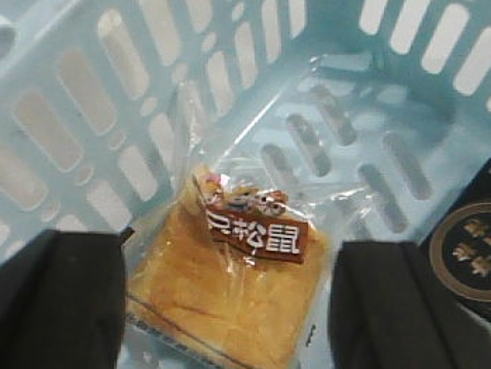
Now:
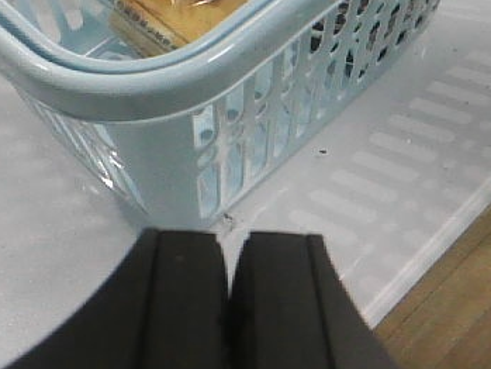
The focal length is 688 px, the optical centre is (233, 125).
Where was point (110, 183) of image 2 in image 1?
out of view
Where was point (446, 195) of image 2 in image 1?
out of view
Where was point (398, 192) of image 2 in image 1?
out of view
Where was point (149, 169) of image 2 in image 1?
out of view
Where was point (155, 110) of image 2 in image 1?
out of view
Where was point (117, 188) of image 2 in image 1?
out of view
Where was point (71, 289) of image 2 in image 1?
out of view
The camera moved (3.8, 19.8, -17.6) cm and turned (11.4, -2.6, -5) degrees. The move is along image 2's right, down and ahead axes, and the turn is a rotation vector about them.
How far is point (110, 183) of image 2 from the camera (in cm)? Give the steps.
Same point in image 1: out of view, so can't triangulate
Estimated depth ≈ 41.4 cm
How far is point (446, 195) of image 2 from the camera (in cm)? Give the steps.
Same point in image 1: out of view, so can't triangulate
Estimated depth ≈ 41.7 cm
